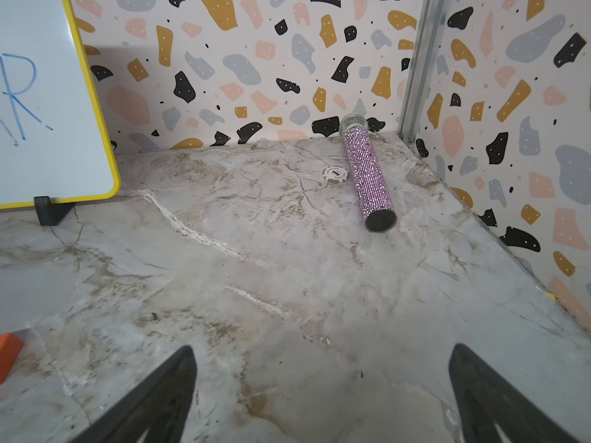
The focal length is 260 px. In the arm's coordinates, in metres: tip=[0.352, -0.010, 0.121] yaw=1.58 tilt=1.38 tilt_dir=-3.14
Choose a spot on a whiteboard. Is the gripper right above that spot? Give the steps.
Whiteboard: pixel (36, 148)
Spot straight below the gripper: below the picture
Error right in the picture: about -0.315 m
Error up in the picture: about 0.214 m
Picture right, in the arm's axes = (cos(yaw), sin(yaw)) = (cos(1.58), sin(1.58)) = (-0.009, 1.000)
Picture up, in the arm's axes = (-sin(yaw), cos(yaw)) = (-1.000, -0.009)
Move = error right * picture right + error up * picture up = -0.315 * (-0.009, 1.000) + 0.214 * (-1.000, -0.009) = (-0.211, -0.317) m
New position = tip + move = (0.352, -0.010) + (-0.211, -0.317) = (0.141, -0.327) m
Distance to move = sqrt((-0.211)^2 + (-0.317)^2) = 0.381 m
Lined up (within 0.02 m)? 0.381 >= 0.02, so no
